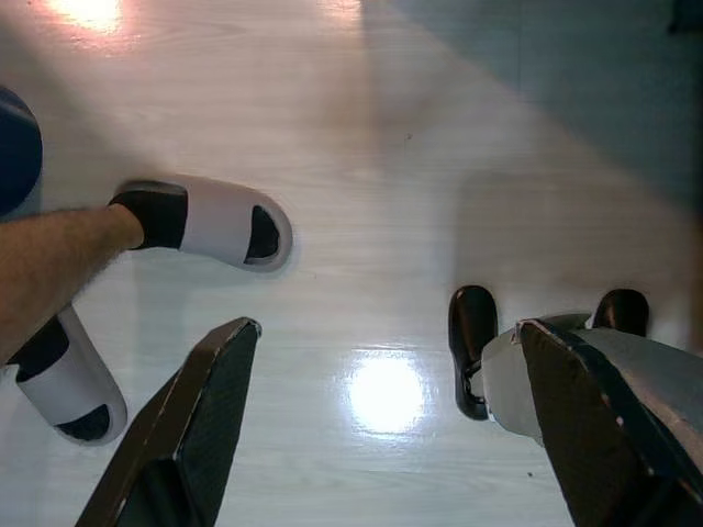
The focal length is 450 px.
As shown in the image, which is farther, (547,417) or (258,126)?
(258,126)

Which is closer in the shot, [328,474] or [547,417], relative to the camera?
[547,417]

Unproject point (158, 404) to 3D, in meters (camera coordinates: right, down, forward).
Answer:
(-0.033, 0.024, 0.075)

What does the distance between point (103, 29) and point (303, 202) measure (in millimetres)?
392

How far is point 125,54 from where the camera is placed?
653 millimetres

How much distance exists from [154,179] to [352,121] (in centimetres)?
29.9

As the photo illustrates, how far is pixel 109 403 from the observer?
67.5 cm

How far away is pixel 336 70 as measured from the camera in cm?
63.8

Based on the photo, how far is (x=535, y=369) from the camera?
0.106m

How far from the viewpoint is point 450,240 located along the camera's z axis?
2.065ft

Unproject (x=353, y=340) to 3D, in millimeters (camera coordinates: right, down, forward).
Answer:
(-3, 113, 645)

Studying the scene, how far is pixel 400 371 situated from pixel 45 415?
536 mm

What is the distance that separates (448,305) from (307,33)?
440 mm

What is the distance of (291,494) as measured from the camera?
66.2cm

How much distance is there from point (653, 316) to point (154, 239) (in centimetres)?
69.0

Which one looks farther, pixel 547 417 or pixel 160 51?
pixel 160 51

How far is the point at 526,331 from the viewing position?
0.362 ft

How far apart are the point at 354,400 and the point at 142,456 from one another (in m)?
0.612

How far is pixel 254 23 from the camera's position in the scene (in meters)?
0.644

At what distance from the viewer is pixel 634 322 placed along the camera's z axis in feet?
1.952

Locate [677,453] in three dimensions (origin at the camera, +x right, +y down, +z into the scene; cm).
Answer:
(4.8, 2.8, 6.6)
